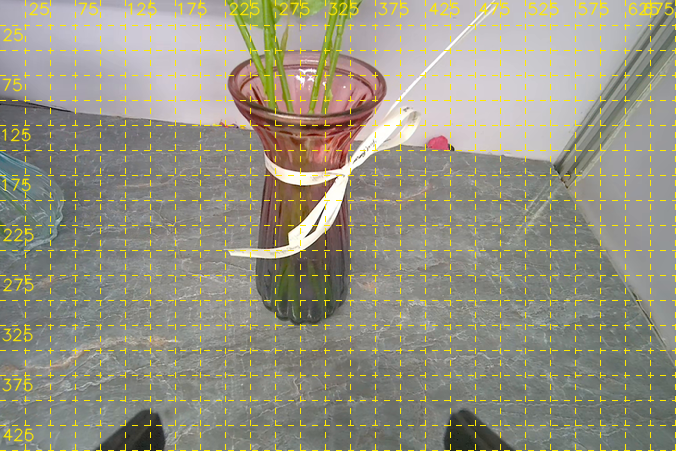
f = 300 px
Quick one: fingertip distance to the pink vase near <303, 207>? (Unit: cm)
15.2 centimetres.
